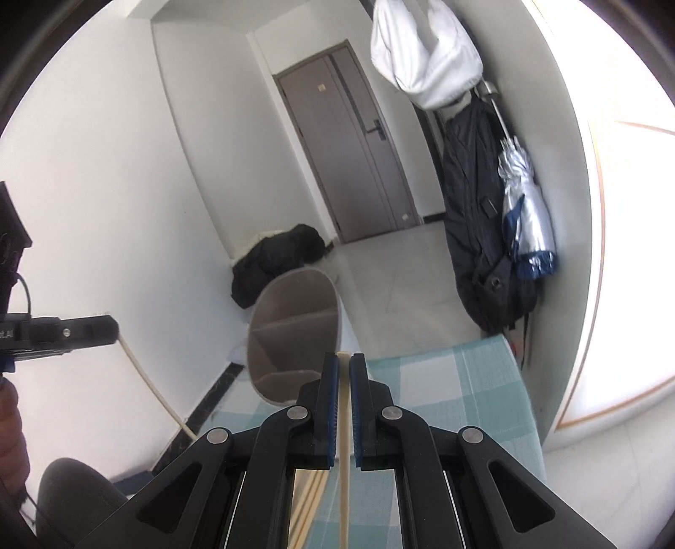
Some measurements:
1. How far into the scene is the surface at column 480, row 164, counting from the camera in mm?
About 352 mm.
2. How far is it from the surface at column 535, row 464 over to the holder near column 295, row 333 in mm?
Looks like 263 mm.
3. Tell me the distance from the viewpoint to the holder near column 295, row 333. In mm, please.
248 mm from the camera.
